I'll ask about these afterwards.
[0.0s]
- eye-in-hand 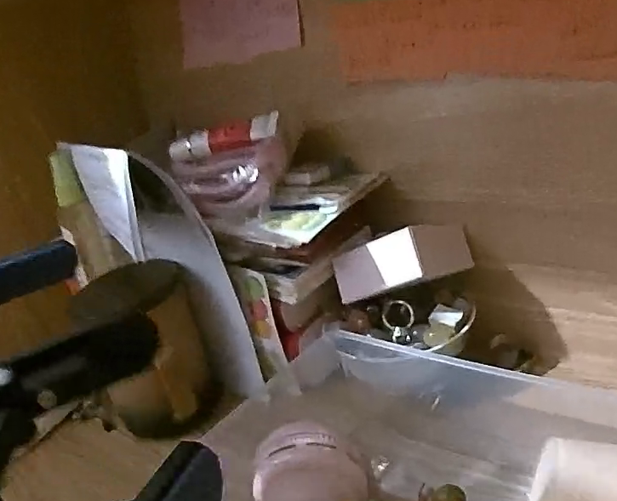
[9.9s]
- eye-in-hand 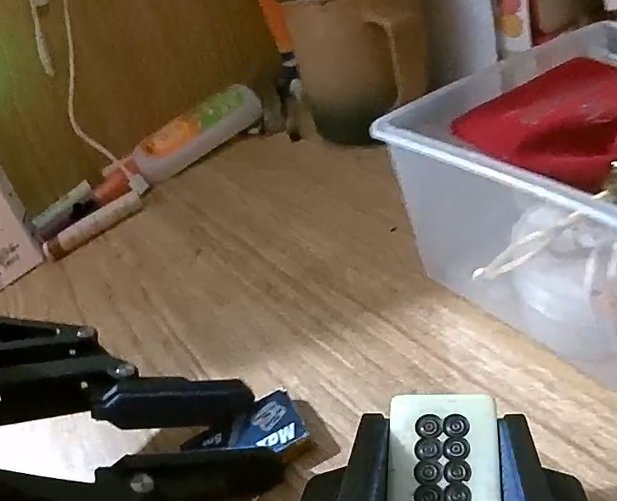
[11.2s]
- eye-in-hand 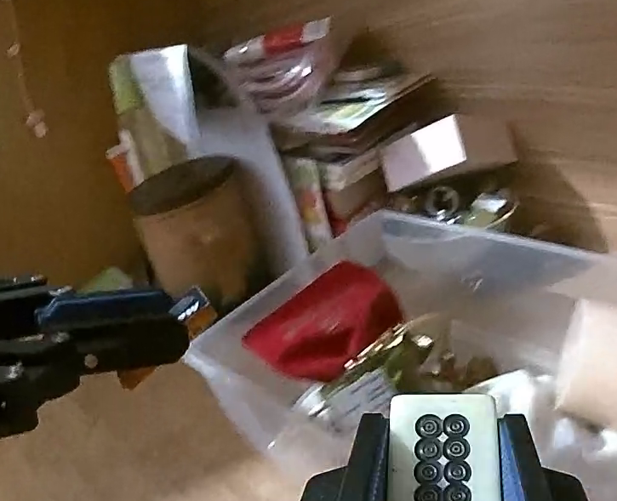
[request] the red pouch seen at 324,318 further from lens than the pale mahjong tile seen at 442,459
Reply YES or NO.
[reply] YES
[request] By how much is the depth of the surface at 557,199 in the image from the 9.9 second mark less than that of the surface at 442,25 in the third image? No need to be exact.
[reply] 247 mm
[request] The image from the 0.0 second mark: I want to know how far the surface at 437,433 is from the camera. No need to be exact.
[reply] 314 mm
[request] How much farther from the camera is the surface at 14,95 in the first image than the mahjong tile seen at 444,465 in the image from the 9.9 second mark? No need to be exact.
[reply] 325 mm
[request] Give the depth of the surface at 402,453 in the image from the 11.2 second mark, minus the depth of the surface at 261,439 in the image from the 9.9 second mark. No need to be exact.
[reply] -67 mm
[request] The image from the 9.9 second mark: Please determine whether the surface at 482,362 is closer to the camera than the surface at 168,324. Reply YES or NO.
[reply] YES
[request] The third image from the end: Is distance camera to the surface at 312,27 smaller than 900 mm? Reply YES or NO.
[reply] YES
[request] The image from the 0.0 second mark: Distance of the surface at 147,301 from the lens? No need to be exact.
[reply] 348 mm
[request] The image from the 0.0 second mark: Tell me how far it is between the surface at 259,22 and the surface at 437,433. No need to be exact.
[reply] 348 mm
